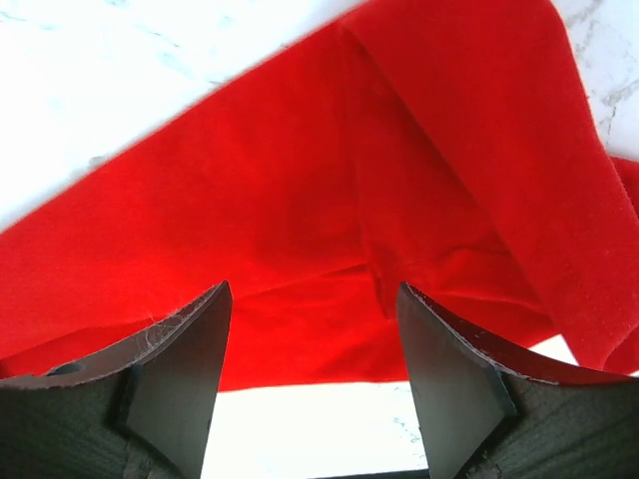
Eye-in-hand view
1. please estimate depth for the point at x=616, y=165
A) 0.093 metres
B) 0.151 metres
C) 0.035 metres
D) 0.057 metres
B
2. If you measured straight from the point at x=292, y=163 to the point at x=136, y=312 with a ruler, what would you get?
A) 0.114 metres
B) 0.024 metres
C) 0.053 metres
A
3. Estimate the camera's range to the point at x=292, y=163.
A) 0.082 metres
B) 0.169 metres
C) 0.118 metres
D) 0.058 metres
B
